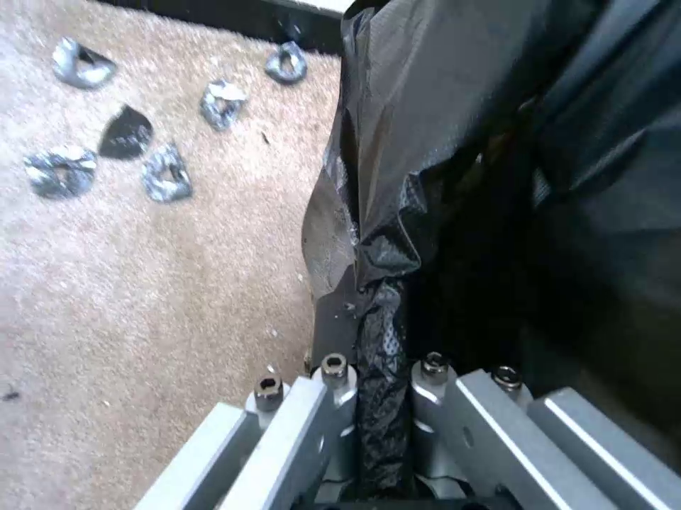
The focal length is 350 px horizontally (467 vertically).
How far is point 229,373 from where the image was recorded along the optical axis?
1.117 ft

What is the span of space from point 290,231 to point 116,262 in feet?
0.607

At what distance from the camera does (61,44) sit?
1.387ft

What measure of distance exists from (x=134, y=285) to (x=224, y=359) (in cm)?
11.0

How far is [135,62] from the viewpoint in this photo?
444mm

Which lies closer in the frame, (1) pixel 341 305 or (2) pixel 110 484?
(1) pixel 341 305

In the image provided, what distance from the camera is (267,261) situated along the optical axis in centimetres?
39.5

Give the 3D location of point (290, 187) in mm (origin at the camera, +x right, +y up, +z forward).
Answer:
(-65, 68, 438)

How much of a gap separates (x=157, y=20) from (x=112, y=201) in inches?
8.94

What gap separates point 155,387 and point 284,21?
0.401 metres

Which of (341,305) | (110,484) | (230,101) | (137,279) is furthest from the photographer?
(230,101)

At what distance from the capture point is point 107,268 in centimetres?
34.9

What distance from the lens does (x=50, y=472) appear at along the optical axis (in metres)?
0.278

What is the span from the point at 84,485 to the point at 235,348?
0.476 feet

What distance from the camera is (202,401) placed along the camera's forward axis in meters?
0.325

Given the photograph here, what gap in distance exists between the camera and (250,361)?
1.148 ft

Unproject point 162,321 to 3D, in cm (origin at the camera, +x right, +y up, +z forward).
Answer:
(-18.1, -4.7, 34.4)

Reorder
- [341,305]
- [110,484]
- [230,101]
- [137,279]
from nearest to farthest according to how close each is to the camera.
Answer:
[341,305] → [110,484] → [137,279] → [230,101]

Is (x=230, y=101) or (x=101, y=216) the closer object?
(x=101, y=216)

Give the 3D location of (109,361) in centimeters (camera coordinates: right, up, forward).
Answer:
(-21.8, -7.2, 32.0)

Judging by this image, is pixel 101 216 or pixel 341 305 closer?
pixel 341 305

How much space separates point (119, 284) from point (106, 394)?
0.083 m

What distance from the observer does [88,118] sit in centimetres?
40.3
